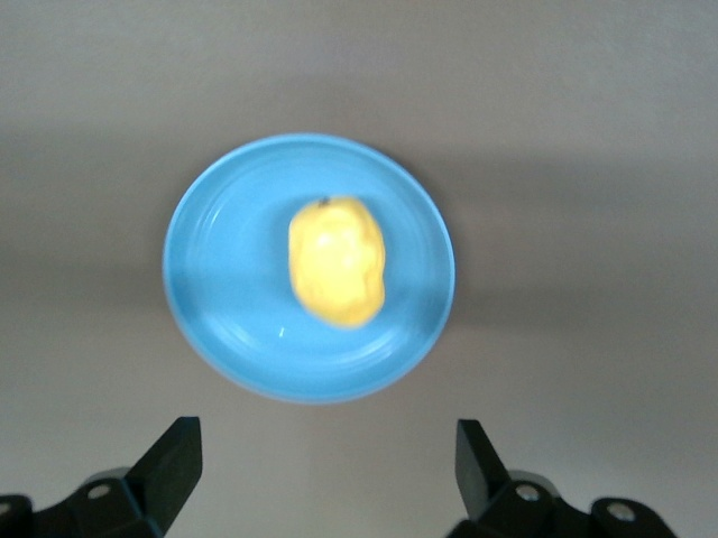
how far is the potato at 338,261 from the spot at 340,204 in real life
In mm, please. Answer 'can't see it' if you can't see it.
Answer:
35 millimeters
